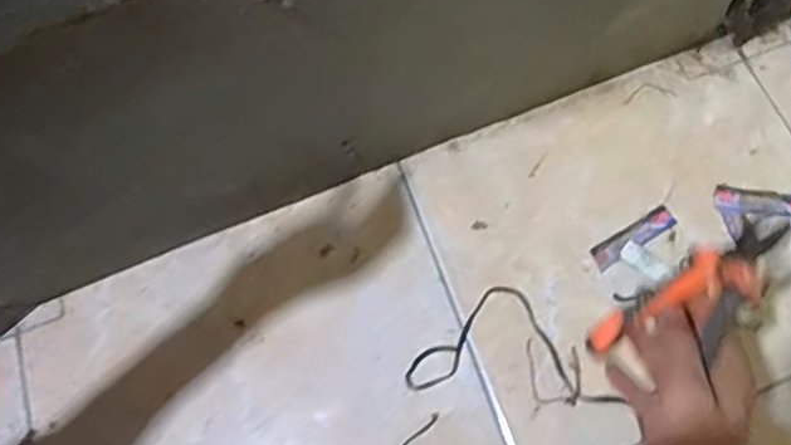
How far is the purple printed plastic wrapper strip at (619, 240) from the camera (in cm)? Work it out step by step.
Opposite edges: (594, 262), (671, 213)
True size ≈ 9.1 cm
Size in the image = sqrt((671 - 594)^2 + (262 - 213)^2) = 91 px
Focal length ≈ 720 px
Distance from the camera = focal length * true size / size in the image = 720 * 9.1 / 91 = 72.0 cm
